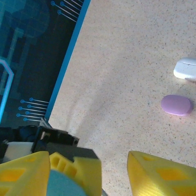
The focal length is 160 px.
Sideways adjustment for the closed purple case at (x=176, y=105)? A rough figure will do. right 185 mm
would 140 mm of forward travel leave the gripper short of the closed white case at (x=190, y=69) yes
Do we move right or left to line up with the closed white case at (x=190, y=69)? right
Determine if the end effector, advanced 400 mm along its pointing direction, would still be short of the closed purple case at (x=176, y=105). no
